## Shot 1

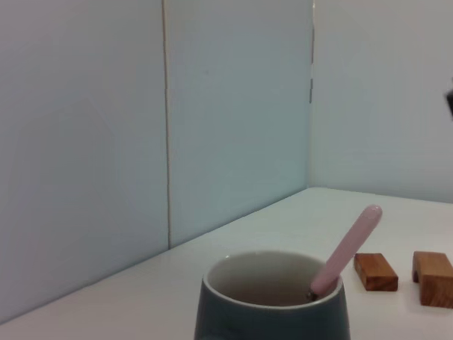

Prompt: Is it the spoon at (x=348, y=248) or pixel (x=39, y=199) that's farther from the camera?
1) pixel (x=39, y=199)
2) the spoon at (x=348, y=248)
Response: 1

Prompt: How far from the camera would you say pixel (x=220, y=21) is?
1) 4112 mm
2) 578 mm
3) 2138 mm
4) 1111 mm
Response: 2

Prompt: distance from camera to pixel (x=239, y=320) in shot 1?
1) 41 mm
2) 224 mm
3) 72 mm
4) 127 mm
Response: 2

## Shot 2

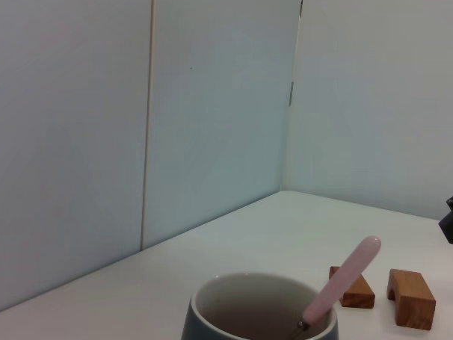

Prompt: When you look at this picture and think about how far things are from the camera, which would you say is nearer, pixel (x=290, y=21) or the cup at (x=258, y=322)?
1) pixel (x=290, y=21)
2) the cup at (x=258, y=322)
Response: 2

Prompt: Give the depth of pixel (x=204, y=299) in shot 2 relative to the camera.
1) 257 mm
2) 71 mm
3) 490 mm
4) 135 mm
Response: 1

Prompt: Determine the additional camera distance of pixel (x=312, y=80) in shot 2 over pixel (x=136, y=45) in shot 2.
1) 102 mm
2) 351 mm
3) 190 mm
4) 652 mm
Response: 2

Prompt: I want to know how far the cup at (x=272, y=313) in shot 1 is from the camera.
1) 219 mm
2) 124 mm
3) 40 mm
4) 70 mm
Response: 1

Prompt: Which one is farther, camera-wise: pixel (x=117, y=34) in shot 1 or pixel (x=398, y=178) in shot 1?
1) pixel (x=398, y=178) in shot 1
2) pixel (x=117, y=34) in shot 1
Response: 1

